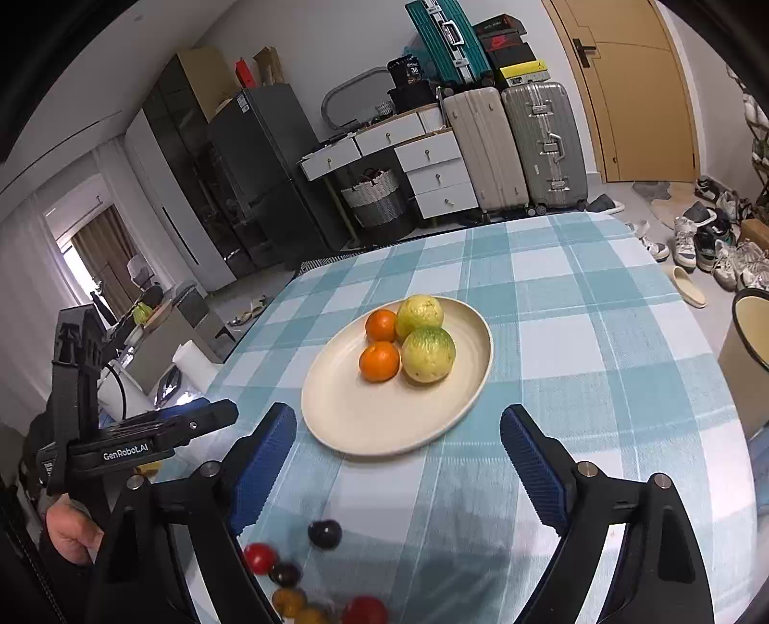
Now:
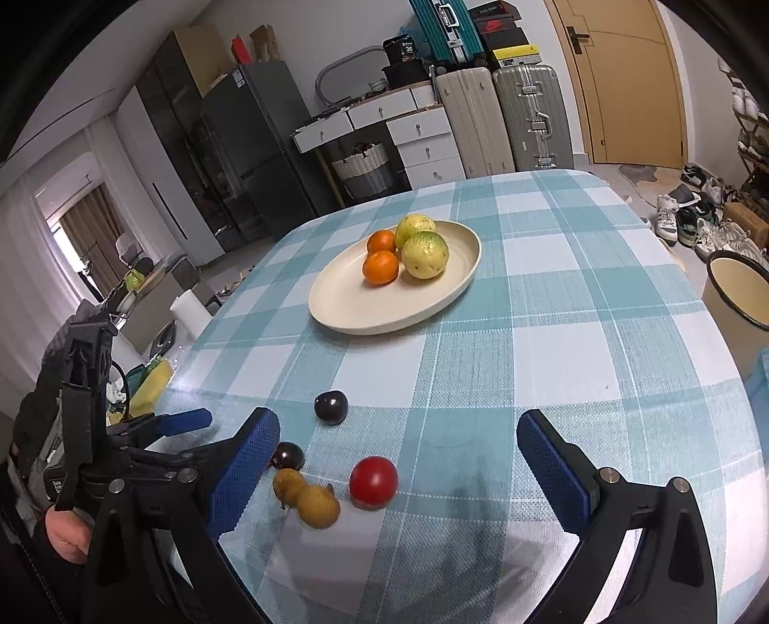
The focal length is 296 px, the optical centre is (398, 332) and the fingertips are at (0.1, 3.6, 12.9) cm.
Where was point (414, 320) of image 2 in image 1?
[413, 447]
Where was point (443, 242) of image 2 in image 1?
[448, 340]
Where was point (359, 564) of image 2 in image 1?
out of view
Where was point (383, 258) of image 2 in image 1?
[381, 354]
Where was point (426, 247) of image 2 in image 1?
[428, 352]
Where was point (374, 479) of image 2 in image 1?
[368, 620]
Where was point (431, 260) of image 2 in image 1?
[434, 368]
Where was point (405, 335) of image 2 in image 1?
[405, 456]
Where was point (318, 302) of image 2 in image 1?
[310, 401]
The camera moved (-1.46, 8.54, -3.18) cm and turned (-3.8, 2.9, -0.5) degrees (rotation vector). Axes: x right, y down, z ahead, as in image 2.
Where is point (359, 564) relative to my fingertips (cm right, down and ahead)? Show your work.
In image 1: out of view, so can't triangulate
Depth ≈ 14.1 cm
Right of the camera ≈ -2.4 cm
Down from the camera ≈ 14.5 cm
Offset = (right, down, depth) − fingertips = (-2.4, 14.5, 14.1) − (0.1, 3.6, 12.9) = (-2.5, 10.9, 1.2) cm
Would the fingertips close on that exact spot? no
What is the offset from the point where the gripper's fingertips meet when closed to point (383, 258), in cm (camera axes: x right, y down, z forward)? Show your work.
In image 1: (381, 354)
Lens distortion: small
Without the rotation = (381, 354) rotated by (3.8, -2.9, 0.5) degrees = (366, 334)
Shift in y = 334 − 258 = 76 px
Pixels from centre = 334 − 332 = 2 px
Depth = (focal length × move down − pixels from centre × move ahead) / shift = (296 × 8.54 − 2 × (-3.18)) / 76 = (2527.84 − (-6.36)) / 76 = 2534.2 / 76 = 33.3 cm
Right of the camera = (x − centre x) × depth / focal length = (383 − 398) × 33.3 / 296 = -1.7 cm
Down from the camera = (y − centre y) × depth / focal length = (258 − 332) × 33.3 / 296 = -8.3 cm
Offset = (right, down, depth) − fingertips = (-1.7, -8.3, 33.3) − (0.1, 3.6, 12.9) = (-1.8, -11.9, 20.4) cm
Would the fingertips close on that exact spot? no
